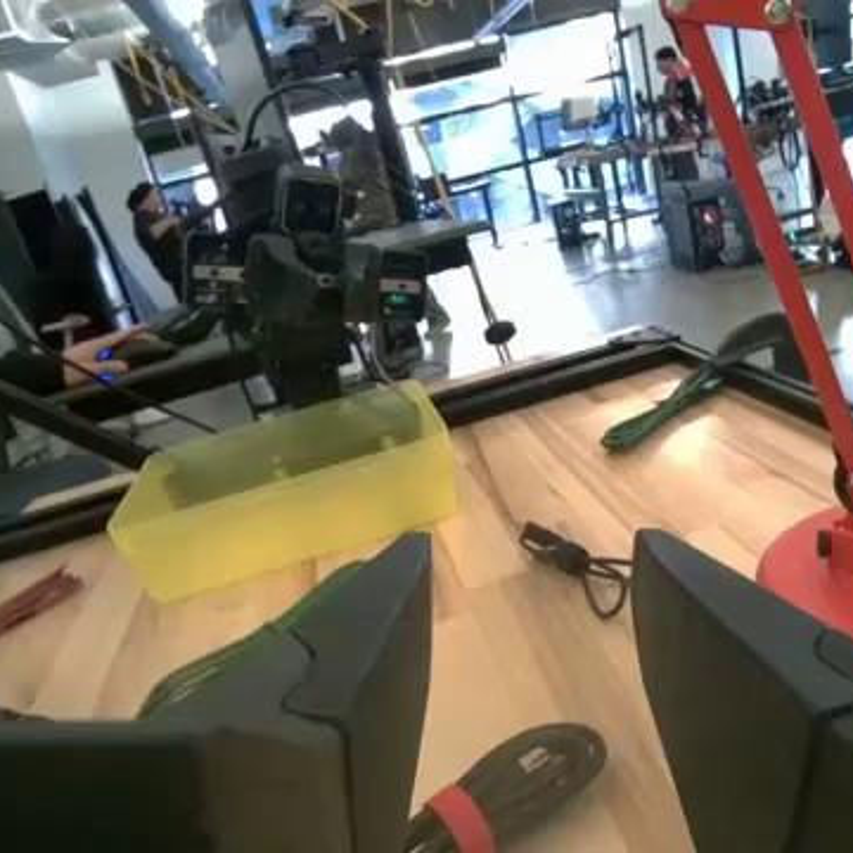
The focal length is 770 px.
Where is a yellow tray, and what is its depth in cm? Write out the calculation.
Location: (325, 477)
Edges: (114, 540), (448, 442)
Size in the image = √((448 - 114)² + (540 - 442)²) = 348 px
Actual size ≈ 24.3 cm
Distance = focal length · actual size / size in the image = 770 · 24.3 / 348 = 53.8 cm
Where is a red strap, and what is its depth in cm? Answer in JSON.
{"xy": [453, 804], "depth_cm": 28.4}
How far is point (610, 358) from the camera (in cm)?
80.7
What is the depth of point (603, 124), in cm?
502.9
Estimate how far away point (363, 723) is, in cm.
6.0
